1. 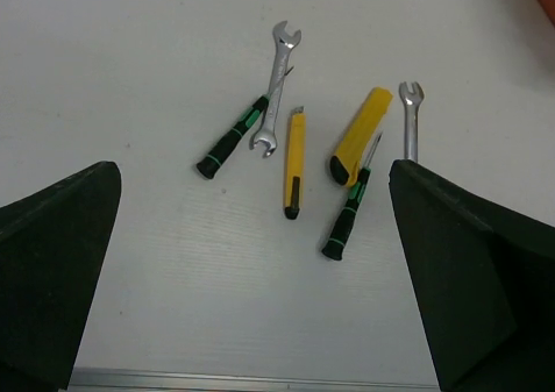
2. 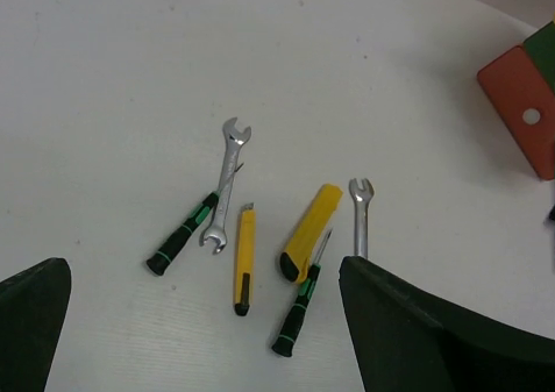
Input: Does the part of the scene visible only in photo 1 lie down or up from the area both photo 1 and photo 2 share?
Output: down
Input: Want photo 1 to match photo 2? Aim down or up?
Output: up
